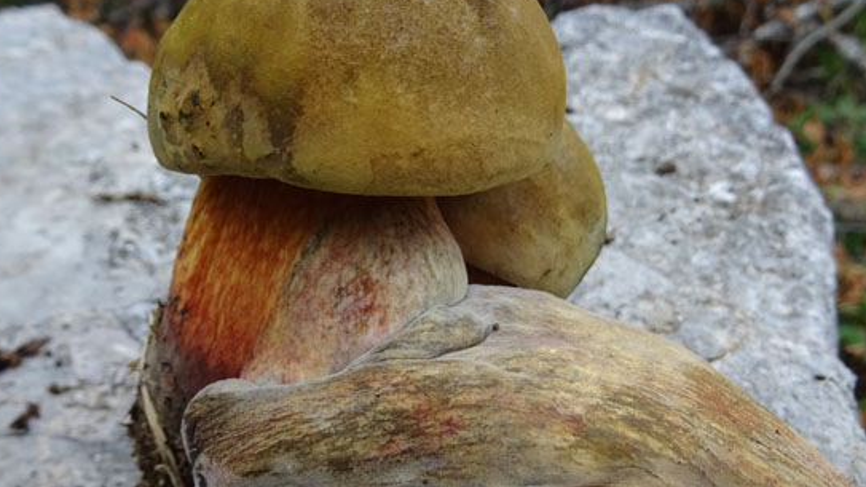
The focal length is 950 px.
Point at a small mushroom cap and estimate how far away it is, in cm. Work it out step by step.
Pixel: (359, 66)
Opposite edges: (155, 69), (563, 66)
Size in pixels = sqrt((563 - 155)^2 + (69 - 66)^2) = 408 px
Actual size ≈ 4.5 cm
Distance from the camera = focal length * actual size / size in pixels = 950 * 4.5 / 408 = 10.5 cm
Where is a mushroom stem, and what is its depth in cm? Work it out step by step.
Pixel: (279, 304)
Opposite edges: (133, 428), (429, 198)
Size in pixels = sqrt((429 - 133)^2 + (428 - 198)^2) = 375 px
Actual size ≈ 4.9 cm
Distance from the camera = focal length * actual size / size in pixels = 950 * 4.9 / 375 = 12.4 cm
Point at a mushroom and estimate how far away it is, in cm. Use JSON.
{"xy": [348, 163], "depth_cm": 10.4}
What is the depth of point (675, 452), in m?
0.102
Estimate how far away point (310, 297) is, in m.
0.121
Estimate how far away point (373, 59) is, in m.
0.102
